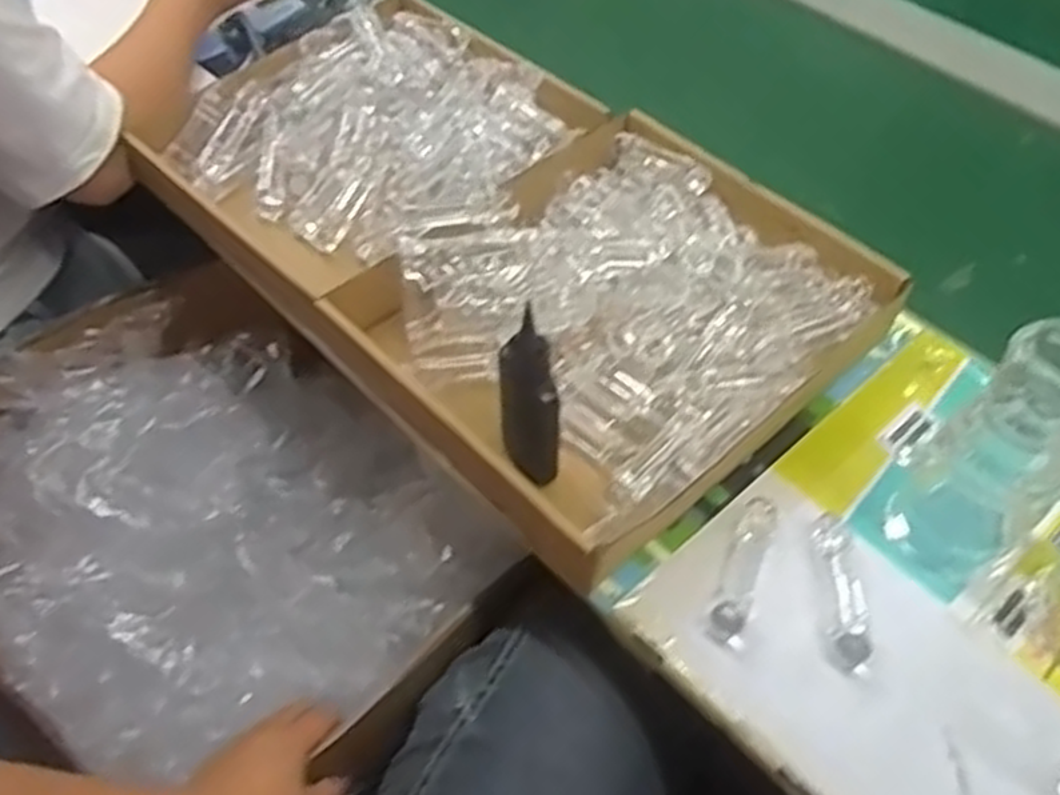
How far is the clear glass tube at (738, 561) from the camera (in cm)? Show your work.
Endpoints: (764, 497), (719, 643)
Actual span ~ 9.4 cm
Span in pixels = sqrt((764 - 719)**2 + (643 - 497)**2) = 153 px
Focal length ~ 960 px
Depth = focal length * actual span / span in pixels = 960 * 9.4 / 153 = 59.0 cm
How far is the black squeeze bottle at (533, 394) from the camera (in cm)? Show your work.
Endpoints: (527, 302), (536, 485)
Actual span ~ 11.3 cm
Span in pixels = sqrt((536 - 527)**2 + (485 - 302)**2) = 183 px
Depth = focal length * actual span / span in pixels = 960 * 11.3 / 183 = 59.3 cm
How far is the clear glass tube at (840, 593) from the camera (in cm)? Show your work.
Endpoints: (830, 513), (850, 674)
Actual span ~ 9.8 cm
Span in pixels = sqrt((850 - 830)**2 + (674 - 513)**2) = 162 px
Depth = focal length * actual span / span in pixels = 960 * 9.8 / 162 = 58.1 cm
